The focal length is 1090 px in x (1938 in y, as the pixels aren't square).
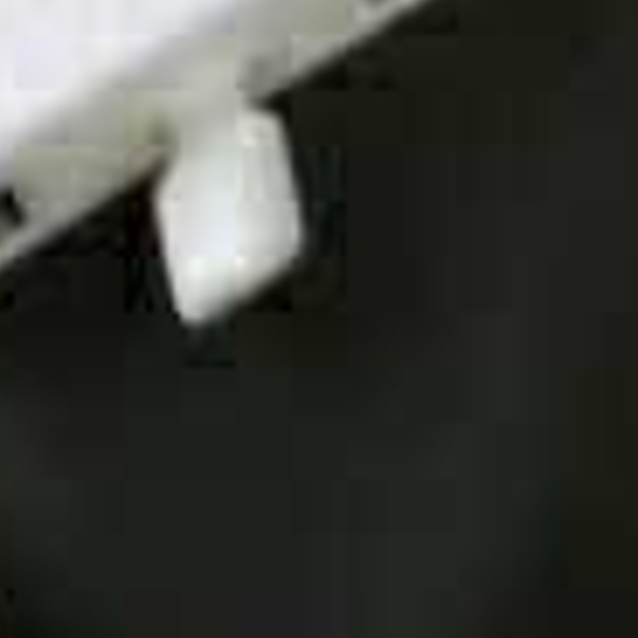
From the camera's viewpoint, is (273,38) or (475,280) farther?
(475,280)

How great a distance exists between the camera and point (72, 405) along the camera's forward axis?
172 mm

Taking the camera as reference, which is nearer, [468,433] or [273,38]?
[273,38]

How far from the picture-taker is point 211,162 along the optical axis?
149mm

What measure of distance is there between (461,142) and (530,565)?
4.0 cm

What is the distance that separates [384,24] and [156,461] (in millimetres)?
55

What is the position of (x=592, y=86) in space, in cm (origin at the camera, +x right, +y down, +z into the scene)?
(4.5, -2.1, 18.3)

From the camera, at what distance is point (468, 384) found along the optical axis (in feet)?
0.585

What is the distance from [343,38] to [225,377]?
0.036 m

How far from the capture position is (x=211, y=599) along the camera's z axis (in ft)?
0.565

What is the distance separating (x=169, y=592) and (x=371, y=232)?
46 millimetres

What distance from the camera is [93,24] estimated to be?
0.133 metres

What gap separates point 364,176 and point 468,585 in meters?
0.041

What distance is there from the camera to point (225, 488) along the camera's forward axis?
17.4 cm

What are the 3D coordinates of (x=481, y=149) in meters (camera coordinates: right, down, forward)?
(0.026, -0.016, 0.181)

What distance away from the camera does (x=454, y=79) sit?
7.13 inches

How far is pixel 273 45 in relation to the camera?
0.157 metres

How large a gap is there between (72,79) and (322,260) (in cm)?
5.5

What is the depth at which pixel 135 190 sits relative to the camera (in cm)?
17.5

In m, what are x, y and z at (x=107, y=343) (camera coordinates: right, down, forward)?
(-0.034, 0.002, 0.173)
